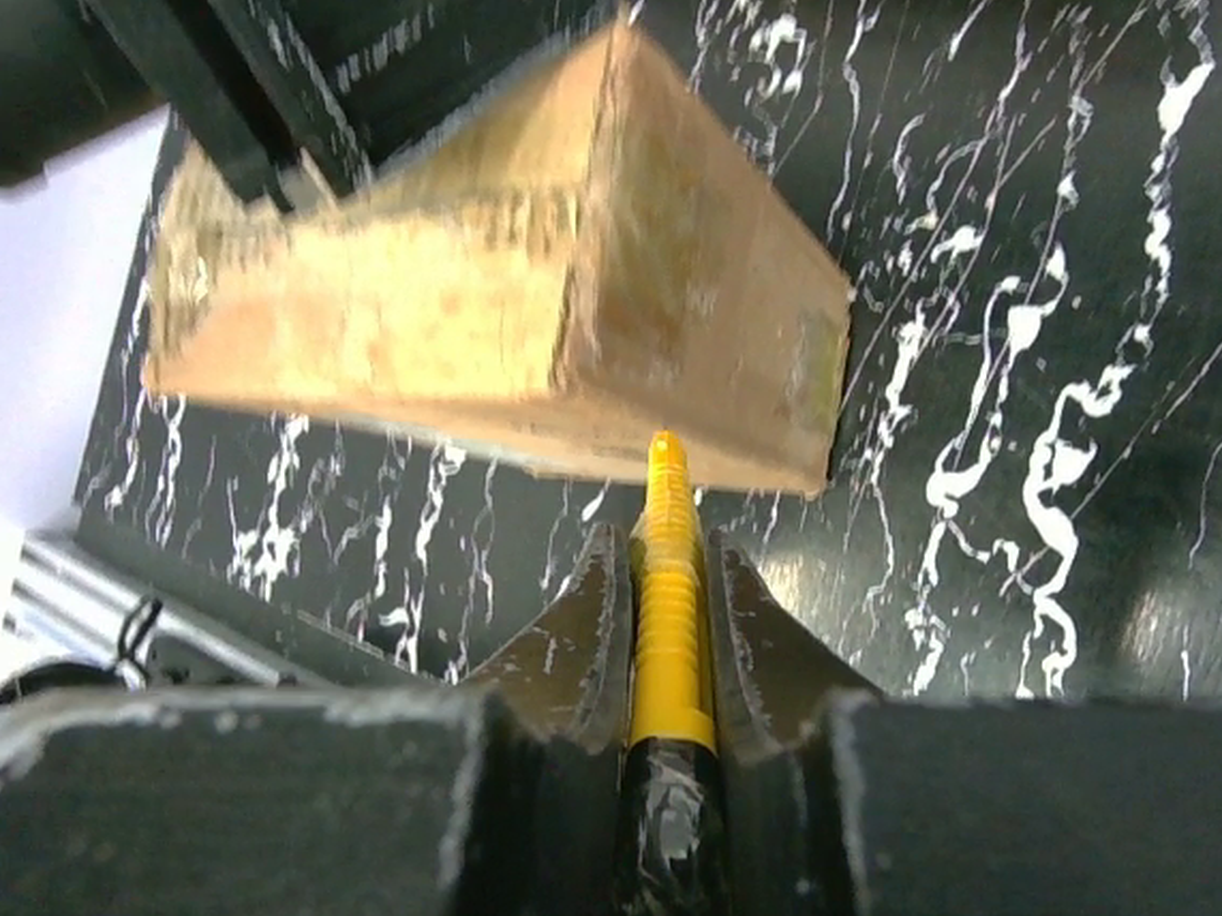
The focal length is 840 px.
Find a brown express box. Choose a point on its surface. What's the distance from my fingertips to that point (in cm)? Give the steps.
Where the fingertips would meet: pixel (676, 557), depth ≈ 14.9 cm
Brown express box: pixel (585, 279), depth ≈ 19.9 cm
Ahead = object depth - fingertip depth = 19.9 - 14.9 = 5.0 cm
Right of the fingertips ≈ -2.2 cm
Down from the fingertips ≈ -5.9 cm
Total distance = √(ahead² + right² + down²) = √(5.0² + (-2.2)² + (-5.9)²) = 8.0 cm
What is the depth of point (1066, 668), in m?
0.338
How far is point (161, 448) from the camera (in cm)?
62.8
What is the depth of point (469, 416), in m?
0.242
